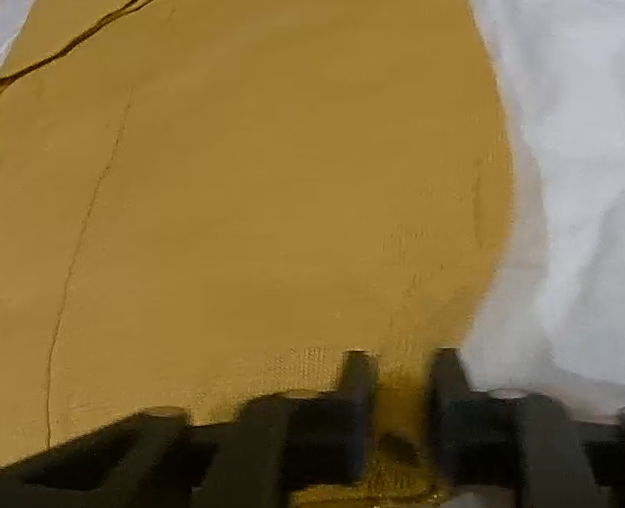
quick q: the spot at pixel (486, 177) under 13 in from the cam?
yep
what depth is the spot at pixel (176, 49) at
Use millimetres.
324 mm
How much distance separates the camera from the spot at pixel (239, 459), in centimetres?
7.9 cm
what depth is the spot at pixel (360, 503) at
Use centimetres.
13.0 cm
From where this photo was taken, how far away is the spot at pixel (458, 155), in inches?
7.1 in
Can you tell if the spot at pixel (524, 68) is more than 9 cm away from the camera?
yep
